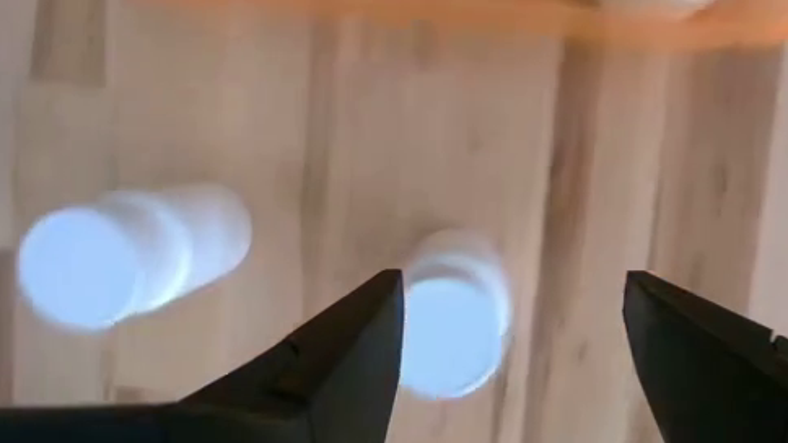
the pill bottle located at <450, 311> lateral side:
left
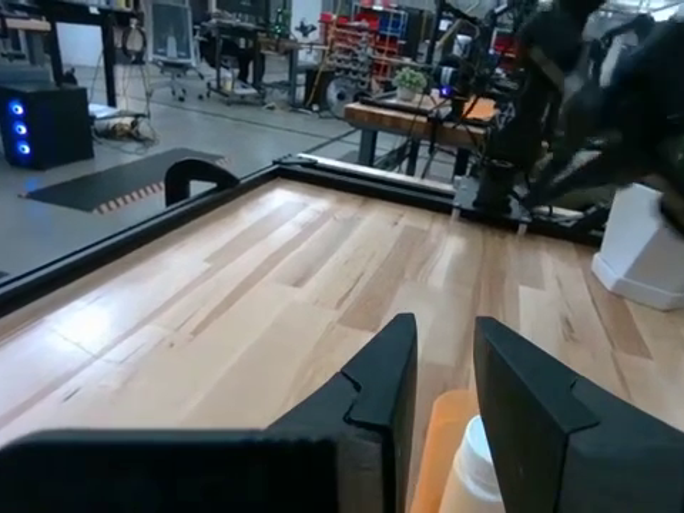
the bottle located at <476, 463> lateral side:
right
